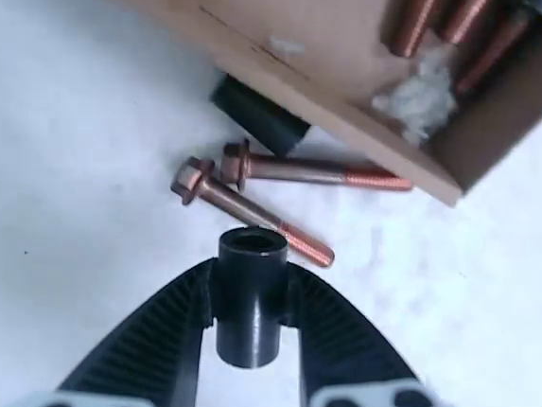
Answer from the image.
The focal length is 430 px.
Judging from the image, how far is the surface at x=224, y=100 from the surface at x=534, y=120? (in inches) roughly 3.8 inches
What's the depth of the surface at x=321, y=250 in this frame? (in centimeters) roughly 17.7 centimeters
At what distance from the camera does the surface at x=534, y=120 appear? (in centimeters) roughly 12.5 centimeters
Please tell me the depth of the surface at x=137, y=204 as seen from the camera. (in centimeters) roughly 17.9 centimeters
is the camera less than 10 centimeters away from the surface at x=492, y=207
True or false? false
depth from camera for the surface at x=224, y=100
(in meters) roughly 0.150 meters
